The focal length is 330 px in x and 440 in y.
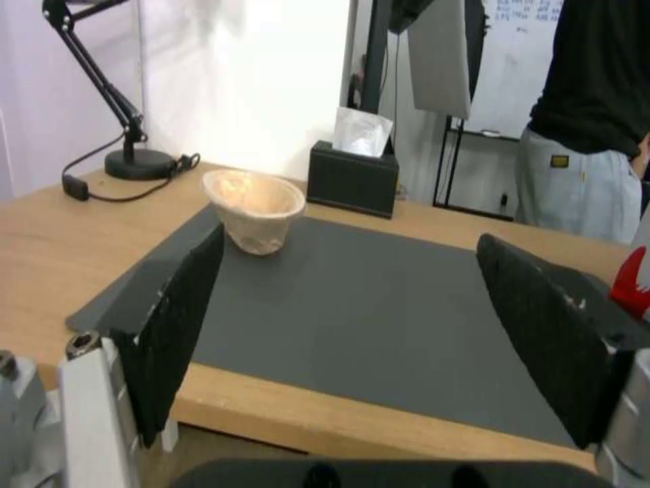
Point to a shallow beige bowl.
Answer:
[254,210]

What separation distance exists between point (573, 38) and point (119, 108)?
52.68 inches

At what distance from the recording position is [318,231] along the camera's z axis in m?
0.625

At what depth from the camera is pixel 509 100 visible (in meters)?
2.669

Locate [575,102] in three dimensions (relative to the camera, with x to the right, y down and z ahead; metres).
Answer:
(0.828, -0.351, 1.071)

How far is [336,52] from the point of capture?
2.722ft

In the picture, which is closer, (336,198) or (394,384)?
(394,384)

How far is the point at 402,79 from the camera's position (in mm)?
2904

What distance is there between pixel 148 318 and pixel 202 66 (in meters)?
0.921

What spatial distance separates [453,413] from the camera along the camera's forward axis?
12.12 inches

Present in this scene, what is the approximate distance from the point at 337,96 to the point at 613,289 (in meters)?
0.653

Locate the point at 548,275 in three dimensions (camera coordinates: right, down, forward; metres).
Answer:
(0.064, 0.006, 0.092)

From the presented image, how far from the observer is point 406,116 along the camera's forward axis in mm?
2983

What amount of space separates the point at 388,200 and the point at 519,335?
0.651 metres

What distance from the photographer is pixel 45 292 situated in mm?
378

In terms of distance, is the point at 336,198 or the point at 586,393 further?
the point at 336,198

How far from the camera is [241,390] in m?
0.309
